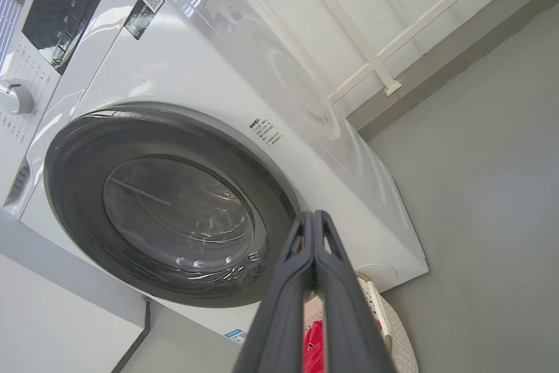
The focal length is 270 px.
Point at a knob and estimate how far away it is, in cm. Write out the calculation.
Pixel: (15, 96)
Edge pixels: (13, 79), (13, 114)
Size in the image = 114 - 79 = 35 px
Physical size ≈ 5.6 cm
Distance from the camera = focal length * physical size / size in the image = 270 * 5.6 / 35 = 43.2 cm
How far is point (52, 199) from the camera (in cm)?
47.0
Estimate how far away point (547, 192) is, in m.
0.501
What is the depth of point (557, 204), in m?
0.475
